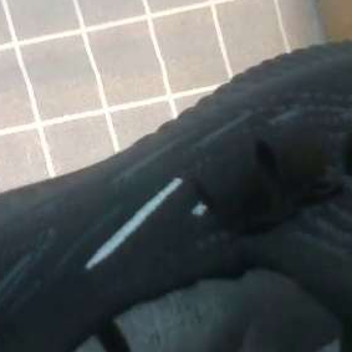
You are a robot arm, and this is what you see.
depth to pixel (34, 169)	15.8 inches
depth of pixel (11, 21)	16.3 inches
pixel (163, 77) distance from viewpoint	17.1 inches
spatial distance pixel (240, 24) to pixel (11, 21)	5.3 inches
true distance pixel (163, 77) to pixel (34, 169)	3.6 inches
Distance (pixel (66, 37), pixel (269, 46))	4.7 inches
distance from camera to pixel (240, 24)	17.8 inches
